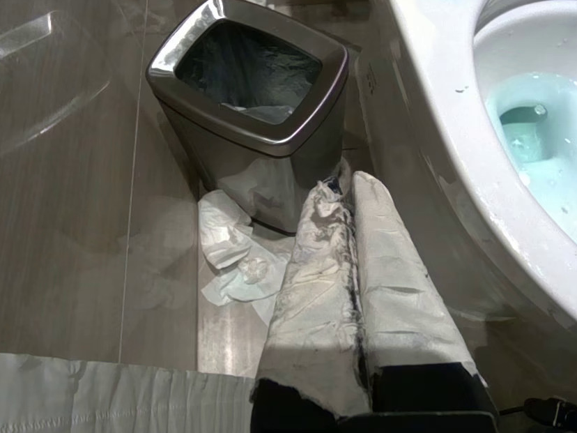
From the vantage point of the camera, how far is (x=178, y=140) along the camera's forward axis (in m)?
0.675

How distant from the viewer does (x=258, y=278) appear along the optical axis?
72.2 cm

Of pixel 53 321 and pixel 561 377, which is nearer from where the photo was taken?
pixel 53 321

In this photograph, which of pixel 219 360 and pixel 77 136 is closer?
pixel 77 136

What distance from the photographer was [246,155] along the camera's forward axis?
1.816ft

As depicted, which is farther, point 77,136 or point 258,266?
point 258,266

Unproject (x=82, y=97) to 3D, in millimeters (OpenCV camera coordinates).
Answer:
(-198, -115, 445)

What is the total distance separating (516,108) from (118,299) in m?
0.533

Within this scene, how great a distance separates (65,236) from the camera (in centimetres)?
39.9

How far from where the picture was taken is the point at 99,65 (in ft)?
1.566

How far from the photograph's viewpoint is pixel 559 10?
50.7cm

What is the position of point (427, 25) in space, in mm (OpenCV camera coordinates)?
(112, -153, 360)

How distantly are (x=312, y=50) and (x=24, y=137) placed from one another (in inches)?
13.37

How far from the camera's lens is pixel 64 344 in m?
0.379

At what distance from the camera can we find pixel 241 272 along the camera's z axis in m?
0.723

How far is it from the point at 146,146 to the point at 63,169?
174 mm

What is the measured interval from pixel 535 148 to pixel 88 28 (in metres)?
0.518
